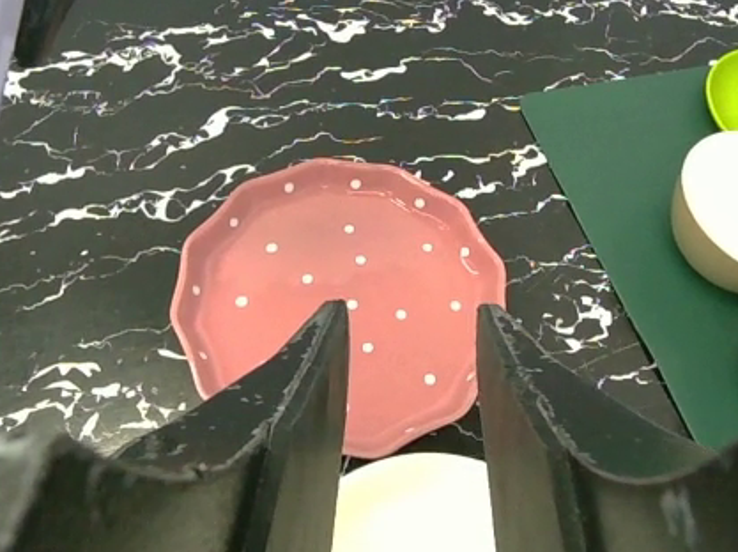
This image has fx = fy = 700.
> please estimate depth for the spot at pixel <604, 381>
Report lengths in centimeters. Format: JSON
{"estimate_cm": 41.8}
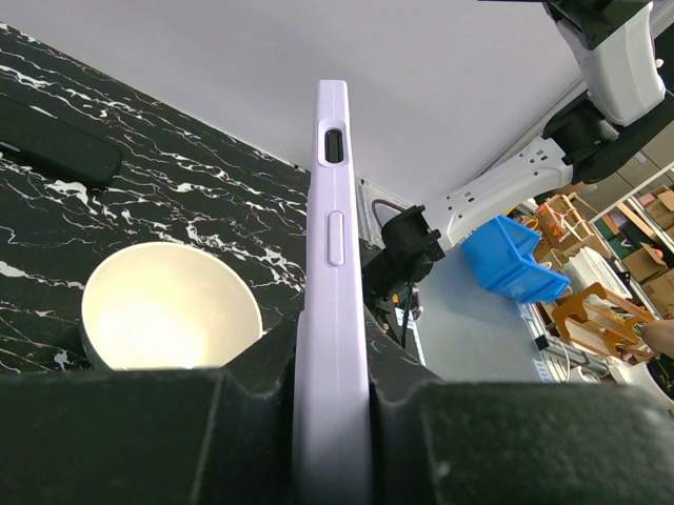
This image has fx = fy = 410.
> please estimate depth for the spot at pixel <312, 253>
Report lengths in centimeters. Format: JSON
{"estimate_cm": 9.3}
